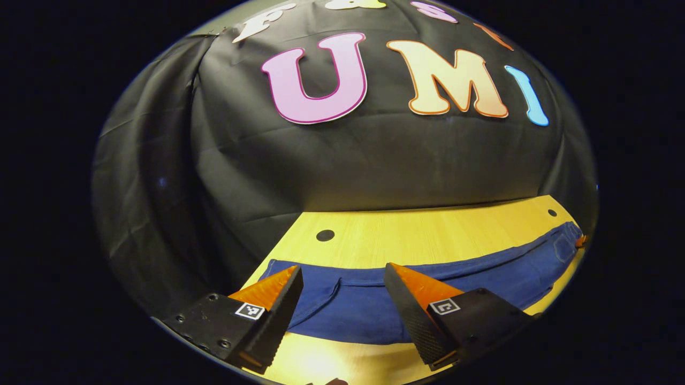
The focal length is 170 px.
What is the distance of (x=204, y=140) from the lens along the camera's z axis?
475mm

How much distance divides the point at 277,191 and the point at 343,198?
23.0 cm

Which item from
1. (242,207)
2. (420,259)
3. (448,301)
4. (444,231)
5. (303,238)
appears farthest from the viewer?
(242,207)

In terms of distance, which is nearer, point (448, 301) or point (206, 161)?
point (448, 301)

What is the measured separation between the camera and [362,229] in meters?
0.491

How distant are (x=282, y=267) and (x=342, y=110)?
46.9cm

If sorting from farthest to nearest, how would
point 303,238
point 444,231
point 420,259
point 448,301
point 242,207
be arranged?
point 242,207, point 303,238, point 444,231, point 420,259, point 448,301

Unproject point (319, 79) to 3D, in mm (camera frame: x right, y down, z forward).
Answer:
(-61, -343, 344)

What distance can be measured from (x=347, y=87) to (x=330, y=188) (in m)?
0.336

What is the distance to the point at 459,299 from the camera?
62 millimetres

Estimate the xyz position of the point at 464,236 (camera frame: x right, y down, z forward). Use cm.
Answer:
(31.5, 11.8, 35.4)

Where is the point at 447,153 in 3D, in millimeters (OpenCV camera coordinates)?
(289, -137, 397)

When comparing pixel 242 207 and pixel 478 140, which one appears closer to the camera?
pixel 478 140

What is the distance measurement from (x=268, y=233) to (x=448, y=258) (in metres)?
0.677

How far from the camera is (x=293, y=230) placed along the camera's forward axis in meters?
0.541

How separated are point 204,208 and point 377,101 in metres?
0.798

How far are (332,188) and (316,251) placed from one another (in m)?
0.220

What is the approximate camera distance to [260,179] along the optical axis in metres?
0.543

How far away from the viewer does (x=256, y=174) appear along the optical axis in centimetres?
53.3

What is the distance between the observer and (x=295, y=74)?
33.8 centimetres

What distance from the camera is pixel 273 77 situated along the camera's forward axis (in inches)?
13.58

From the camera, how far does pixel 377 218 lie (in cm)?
52.5
